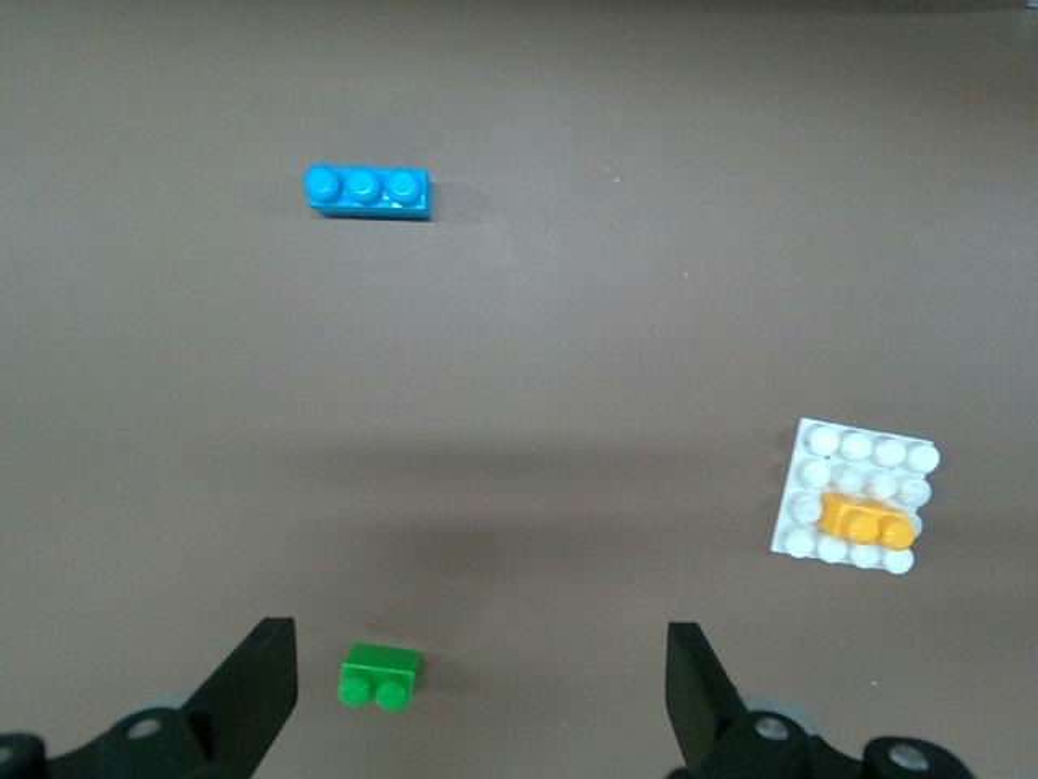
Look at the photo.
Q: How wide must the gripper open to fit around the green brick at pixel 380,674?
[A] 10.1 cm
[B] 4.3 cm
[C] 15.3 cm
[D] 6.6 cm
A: [D]
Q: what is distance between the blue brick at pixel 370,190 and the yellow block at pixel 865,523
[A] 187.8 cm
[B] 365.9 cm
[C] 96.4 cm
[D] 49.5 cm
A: [D]
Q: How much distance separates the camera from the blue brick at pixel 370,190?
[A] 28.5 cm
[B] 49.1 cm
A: [B]
